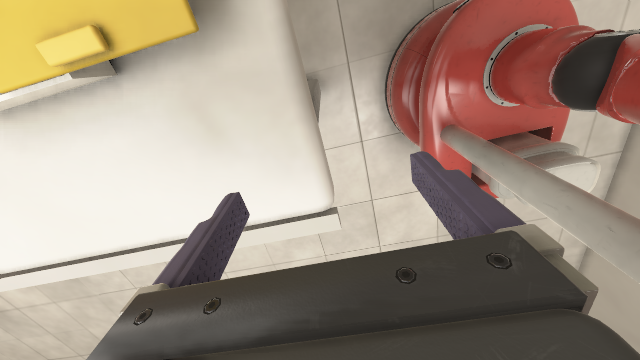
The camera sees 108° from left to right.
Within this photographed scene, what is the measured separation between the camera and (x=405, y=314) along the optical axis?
0.156ft

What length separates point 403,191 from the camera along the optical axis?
1.084 m

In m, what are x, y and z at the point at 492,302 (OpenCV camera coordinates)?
(0.034, 0.024, 0.046)

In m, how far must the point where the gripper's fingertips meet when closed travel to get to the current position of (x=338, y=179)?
0.911

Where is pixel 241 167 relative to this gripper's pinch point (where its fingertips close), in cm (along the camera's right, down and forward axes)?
(-7.4, -1.6, 5.8)

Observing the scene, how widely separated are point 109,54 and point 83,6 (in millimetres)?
22

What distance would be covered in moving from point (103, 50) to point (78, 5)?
0.022 metres

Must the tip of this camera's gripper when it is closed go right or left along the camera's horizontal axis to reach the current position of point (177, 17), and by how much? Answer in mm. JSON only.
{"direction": "left", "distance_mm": 76}

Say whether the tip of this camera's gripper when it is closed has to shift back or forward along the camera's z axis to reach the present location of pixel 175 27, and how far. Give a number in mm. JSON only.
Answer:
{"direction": "back", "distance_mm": 30}

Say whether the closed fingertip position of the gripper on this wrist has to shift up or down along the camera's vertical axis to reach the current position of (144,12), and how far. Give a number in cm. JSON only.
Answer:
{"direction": "up", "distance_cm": 9.0}

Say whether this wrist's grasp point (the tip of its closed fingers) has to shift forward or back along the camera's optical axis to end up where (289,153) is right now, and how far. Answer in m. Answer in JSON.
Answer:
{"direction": "forward", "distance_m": 0.051}

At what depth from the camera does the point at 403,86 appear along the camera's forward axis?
0.724m

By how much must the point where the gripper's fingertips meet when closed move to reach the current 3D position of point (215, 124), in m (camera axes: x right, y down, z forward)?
(-0.089, -0.050, 0.040)

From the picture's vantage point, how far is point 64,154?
0.208 m

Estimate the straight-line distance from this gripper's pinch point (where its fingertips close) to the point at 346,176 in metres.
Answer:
0.908

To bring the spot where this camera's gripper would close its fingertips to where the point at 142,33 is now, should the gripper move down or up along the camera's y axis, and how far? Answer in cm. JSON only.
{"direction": "up", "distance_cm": 8.2}

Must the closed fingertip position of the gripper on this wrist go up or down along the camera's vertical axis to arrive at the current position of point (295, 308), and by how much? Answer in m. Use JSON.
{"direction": "down", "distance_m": 0.026}

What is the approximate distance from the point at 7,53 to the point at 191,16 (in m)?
0.108

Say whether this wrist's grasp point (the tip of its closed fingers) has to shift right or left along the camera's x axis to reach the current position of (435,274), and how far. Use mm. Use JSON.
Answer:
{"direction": "right", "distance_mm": 24}

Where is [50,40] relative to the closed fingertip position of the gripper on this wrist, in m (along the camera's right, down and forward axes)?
(-0.143, -0.077, -0.031)
